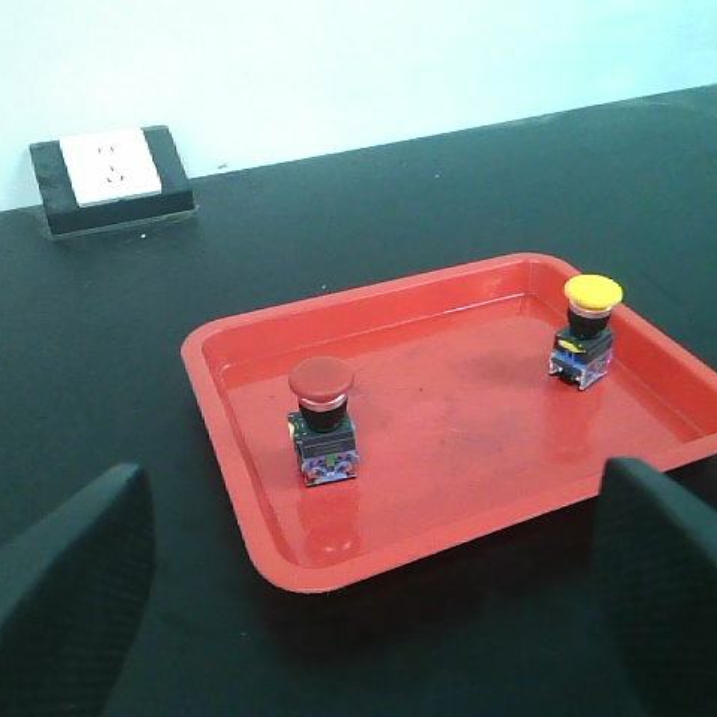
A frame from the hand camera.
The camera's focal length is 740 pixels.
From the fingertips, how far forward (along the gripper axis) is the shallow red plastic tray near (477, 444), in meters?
I'd say 0.324 m.

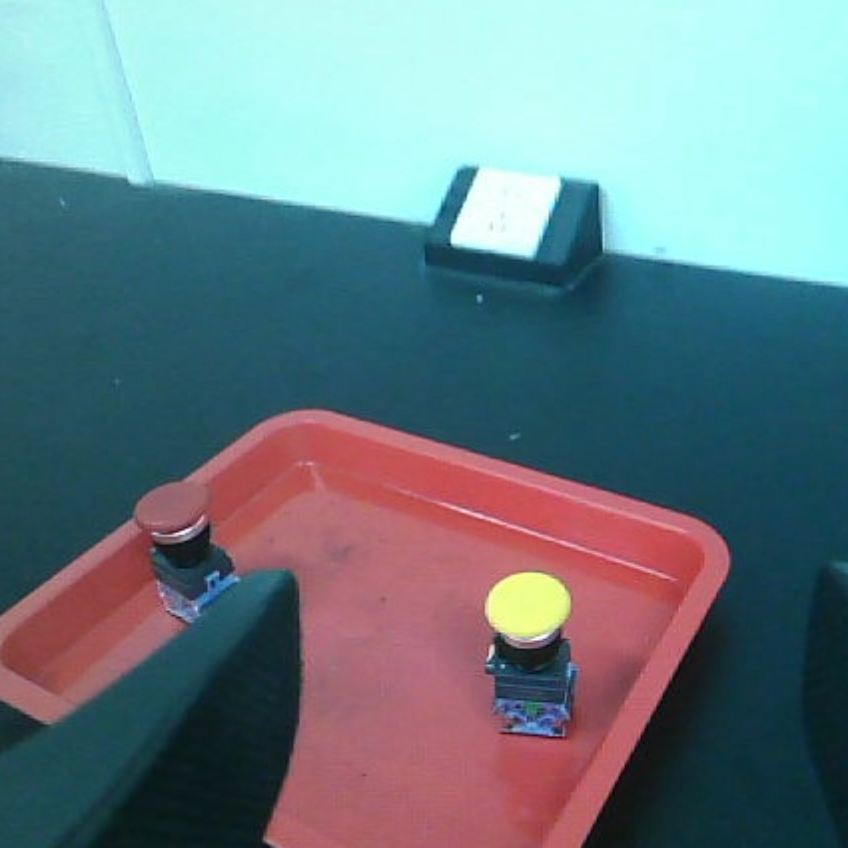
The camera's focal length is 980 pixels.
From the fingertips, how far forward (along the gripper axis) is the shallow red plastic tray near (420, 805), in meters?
I'd say 0.250 m.

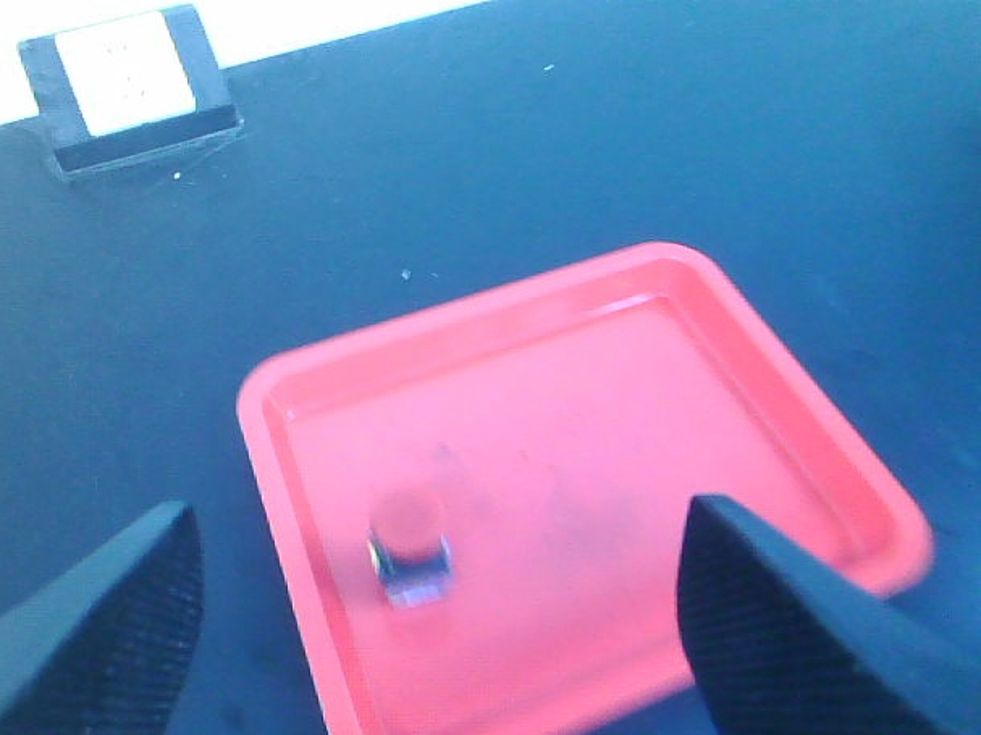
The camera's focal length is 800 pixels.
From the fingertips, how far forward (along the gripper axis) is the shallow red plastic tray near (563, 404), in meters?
I'd say 0.363 m.

